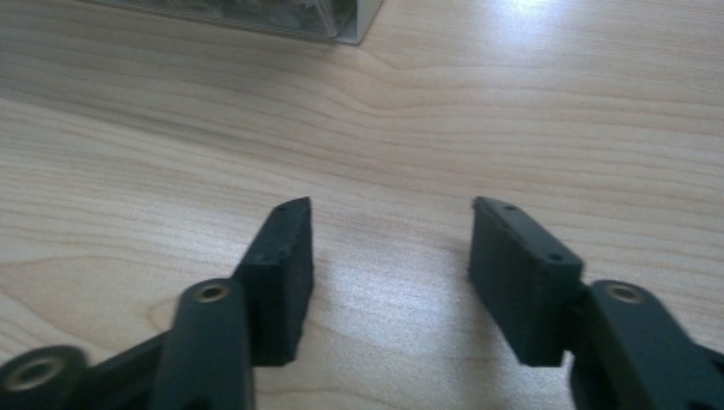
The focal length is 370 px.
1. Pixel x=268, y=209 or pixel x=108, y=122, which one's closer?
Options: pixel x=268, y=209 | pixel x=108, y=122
pixel x=268, y=209
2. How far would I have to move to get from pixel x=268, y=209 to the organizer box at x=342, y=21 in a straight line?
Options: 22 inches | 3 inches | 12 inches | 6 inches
3 inches
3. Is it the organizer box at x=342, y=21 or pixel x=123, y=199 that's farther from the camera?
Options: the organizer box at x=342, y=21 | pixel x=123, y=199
the organizer box at x=342, y=21
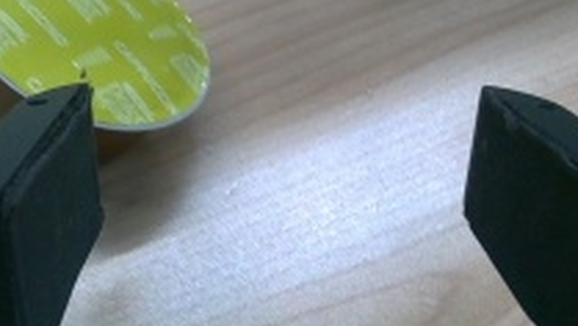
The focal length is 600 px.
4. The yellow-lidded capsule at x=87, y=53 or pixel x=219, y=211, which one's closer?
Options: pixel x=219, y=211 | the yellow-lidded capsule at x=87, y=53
the yellow-lidded capsule at x=87, y=53
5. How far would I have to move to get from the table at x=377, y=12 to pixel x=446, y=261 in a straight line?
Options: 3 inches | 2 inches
3 inches
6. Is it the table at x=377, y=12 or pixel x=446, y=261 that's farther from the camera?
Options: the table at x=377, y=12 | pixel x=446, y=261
the table at x=377, y=12
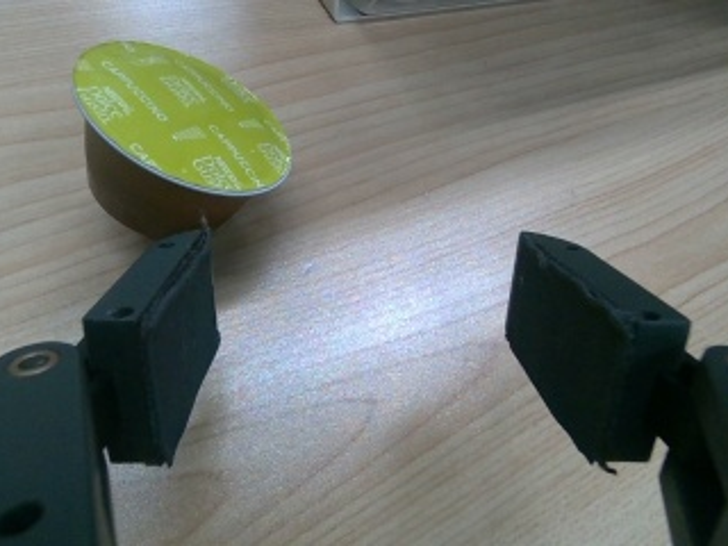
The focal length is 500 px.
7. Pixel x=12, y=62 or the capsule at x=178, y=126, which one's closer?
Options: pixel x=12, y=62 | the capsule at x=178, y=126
the capsule at x=178, y=126
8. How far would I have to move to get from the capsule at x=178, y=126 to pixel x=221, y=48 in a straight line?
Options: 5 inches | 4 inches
4 inches
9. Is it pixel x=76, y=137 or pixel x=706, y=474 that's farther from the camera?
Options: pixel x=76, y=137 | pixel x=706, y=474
pixel x=76, y=137
